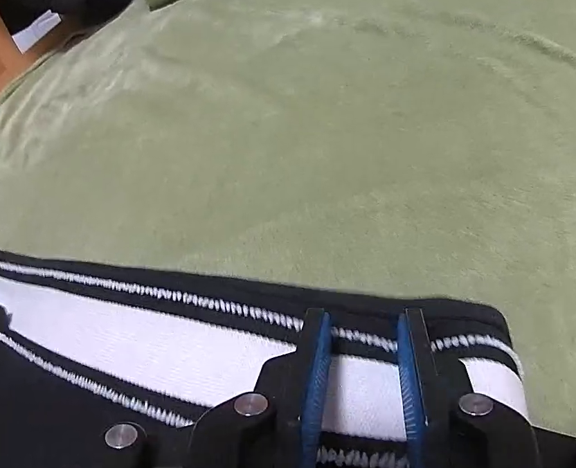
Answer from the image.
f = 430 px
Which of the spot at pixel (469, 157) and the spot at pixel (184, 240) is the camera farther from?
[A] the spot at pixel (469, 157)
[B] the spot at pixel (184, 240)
B

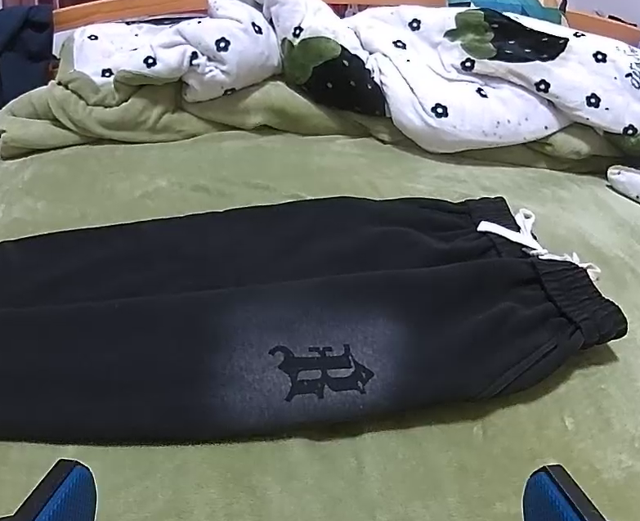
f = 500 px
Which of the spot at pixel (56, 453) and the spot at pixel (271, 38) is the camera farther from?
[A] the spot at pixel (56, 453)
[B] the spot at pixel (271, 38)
B

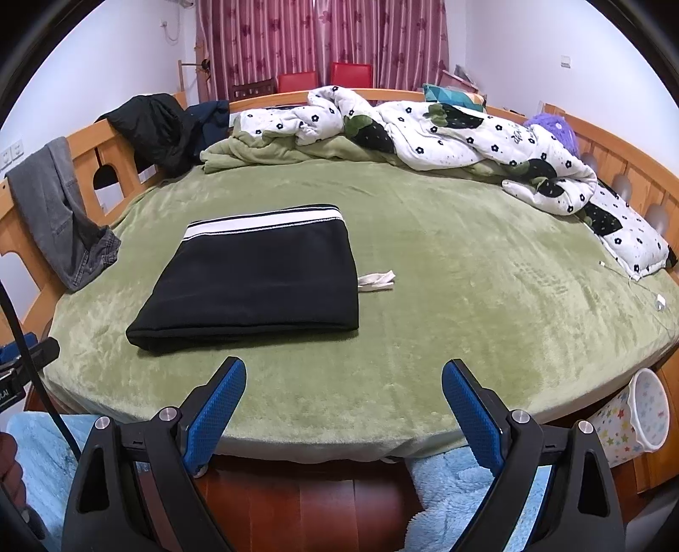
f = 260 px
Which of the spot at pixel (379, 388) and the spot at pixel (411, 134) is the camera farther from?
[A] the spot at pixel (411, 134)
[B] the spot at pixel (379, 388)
A

